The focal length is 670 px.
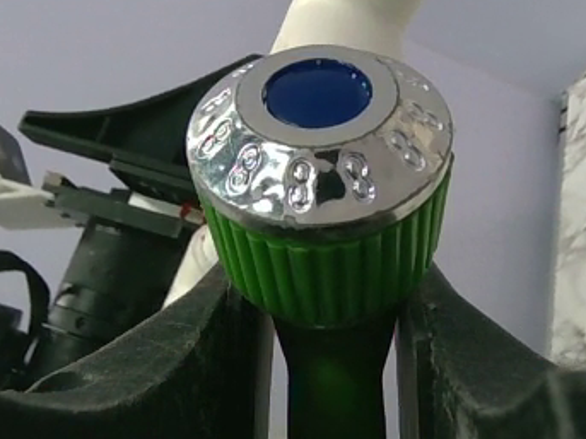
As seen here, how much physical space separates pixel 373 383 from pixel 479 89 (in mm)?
792

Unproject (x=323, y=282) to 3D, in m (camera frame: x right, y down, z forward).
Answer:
(0.005, 0.009, 0.098)

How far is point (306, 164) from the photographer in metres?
0.092

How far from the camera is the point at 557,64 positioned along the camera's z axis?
2.673 feet

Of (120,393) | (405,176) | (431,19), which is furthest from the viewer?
(431,19)

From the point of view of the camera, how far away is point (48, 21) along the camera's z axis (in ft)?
2.353

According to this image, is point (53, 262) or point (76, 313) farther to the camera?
point (53, 262)

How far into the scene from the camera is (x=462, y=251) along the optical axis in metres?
0.763

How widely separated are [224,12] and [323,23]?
25.51 inches

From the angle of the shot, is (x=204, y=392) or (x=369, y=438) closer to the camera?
(x=204, y=392)

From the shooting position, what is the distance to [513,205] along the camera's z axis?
80.4cm

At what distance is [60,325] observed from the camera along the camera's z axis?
0.336 metres

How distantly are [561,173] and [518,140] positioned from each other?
8.0cm

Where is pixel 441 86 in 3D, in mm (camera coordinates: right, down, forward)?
(191, -171, 837)

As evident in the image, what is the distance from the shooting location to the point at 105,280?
1.110 feet

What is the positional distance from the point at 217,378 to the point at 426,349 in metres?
0.027

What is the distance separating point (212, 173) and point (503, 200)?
2.472 feet

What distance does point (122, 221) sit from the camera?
339mm

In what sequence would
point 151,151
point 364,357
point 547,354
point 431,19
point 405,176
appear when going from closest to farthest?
point 405,176 < point 364,357 < point 151,151 < point 547,354 < point 431,19

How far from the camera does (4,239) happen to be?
2.086ft

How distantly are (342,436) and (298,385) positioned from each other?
1.2 centimetres

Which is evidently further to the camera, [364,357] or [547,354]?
[547,354]

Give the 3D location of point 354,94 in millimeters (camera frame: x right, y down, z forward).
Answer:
(9, -19, 100)
